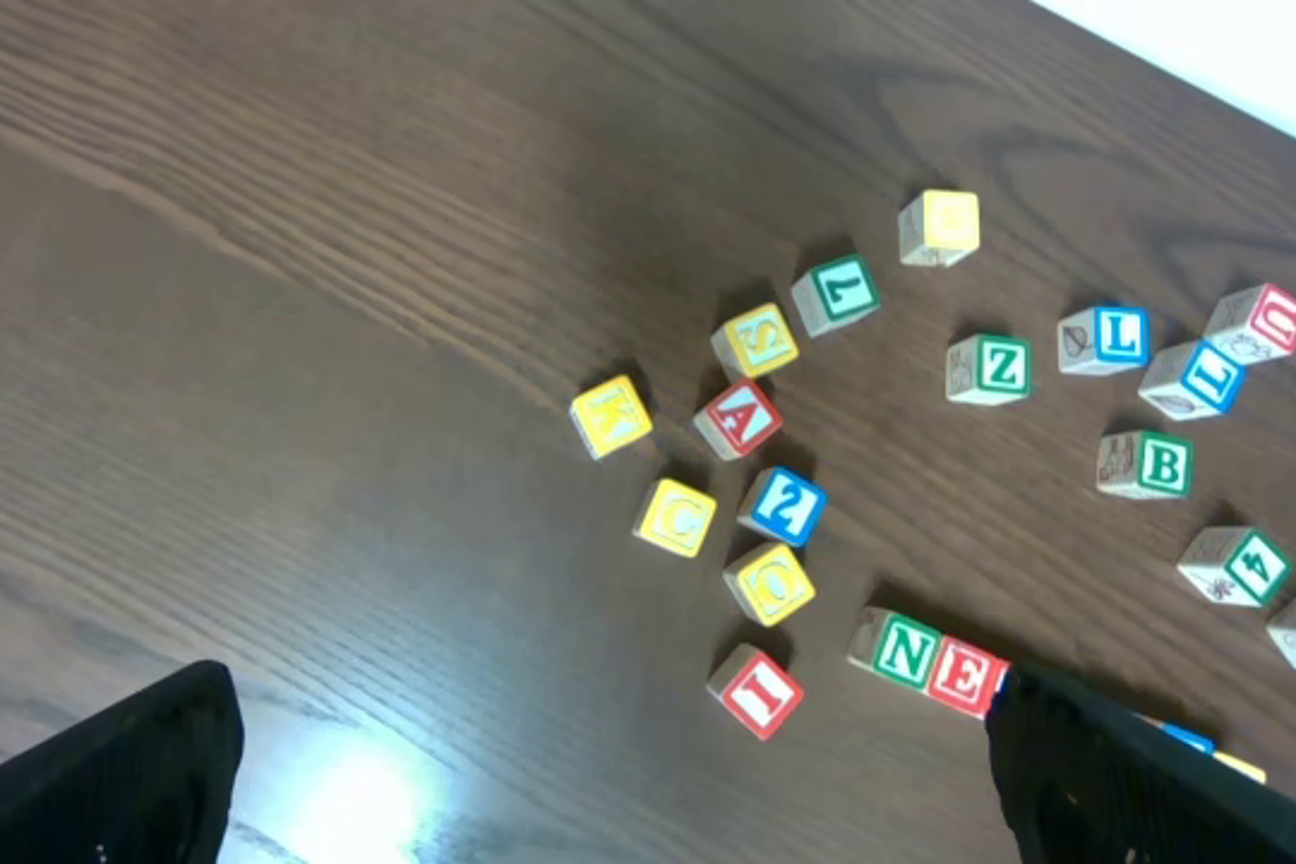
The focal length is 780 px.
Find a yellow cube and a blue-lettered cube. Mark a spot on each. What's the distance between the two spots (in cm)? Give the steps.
Yellow cube: pixel (675, 519), depth: about 37.3 cm
Blue-lettered cube: pixel (1107, 334), depth: about 40.8 cm
Gap across the image: about 24.9 cm
Depth gap = 40.8 - 37.3 = 3.5 cm
Straight-line distance = sqrt(gap across the image^2 + depth gap^2) = sqrt(24.9^2 + 3.5^2) = 25.1 cm
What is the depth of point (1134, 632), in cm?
42.0
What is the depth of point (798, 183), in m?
0.434
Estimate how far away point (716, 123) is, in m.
0.434
